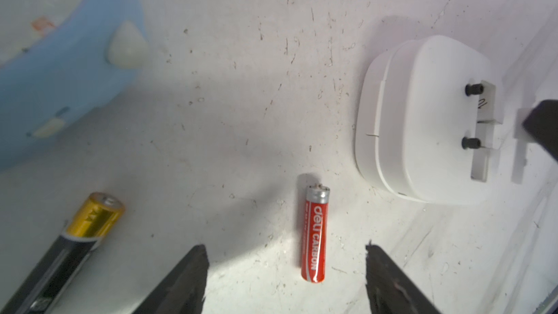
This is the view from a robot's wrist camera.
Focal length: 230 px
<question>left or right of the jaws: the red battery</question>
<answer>right</answer>
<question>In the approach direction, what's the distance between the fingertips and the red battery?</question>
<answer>28 millimetres</answer>
